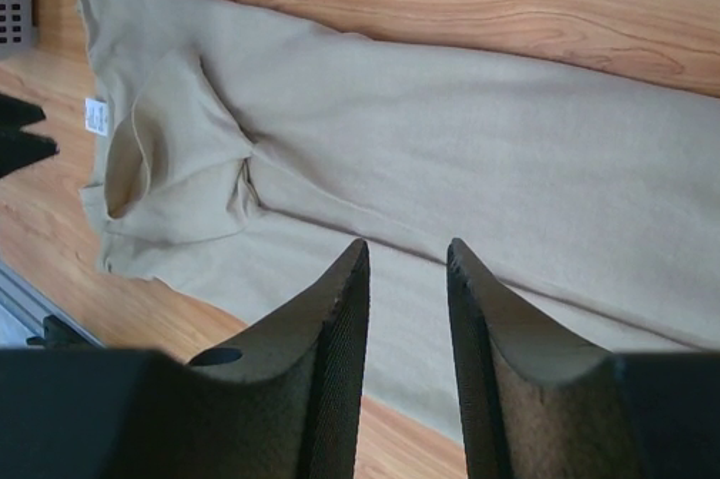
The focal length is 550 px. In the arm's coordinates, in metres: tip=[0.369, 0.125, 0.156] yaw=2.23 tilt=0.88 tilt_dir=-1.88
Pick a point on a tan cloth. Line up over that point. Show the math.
Tan cloth: at (667, 220)
Where the gripper would land: (575, 176)
Gap right in the picture: about 0.041 m
Gap up in the picture: about -0.015 m
Picture right, in the arm's axes = (cos(yaw), sin(yaw)) = (cos(2.23), sin(2.23)) = (-0.612, 0.790)
Picture up, in the arm's axes = (-sin(yaw), cos(yaw)) = (-0.790, -0.612)
Move = gap right * picture right + gap up * picture up = 0.041 * (-0.612, 0.790) + (-0.015) * (-0.790, -0.612) = (-0.013, 0.042) m
Goal = tip + move = (0.369, 0.125) + (-0.013, 0.042) = (0.356, 0.167) m
Distance to move = sqrt((-0.013)^2 + 0.042^2) = 0.044 m
Lined up before the move (within 0.02 m)? 0.044 >= 0.02, so no
